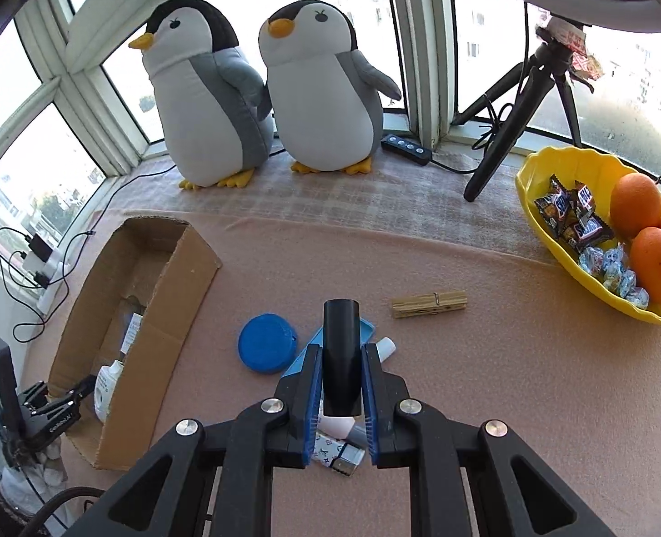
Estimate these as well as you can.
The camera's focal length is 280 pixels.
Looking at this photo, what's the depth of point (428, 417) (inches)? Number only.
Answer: 2.8
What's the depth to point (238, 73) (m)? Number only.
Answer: 0.265
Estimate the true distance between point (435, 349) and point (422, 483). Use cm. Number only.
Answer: 15.6
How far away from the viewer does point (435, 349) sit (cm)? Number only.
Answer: 19.2
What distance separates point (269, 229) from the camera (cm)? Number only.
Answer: 30.1
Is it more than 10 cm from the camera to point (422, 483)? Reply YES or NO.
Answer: NO
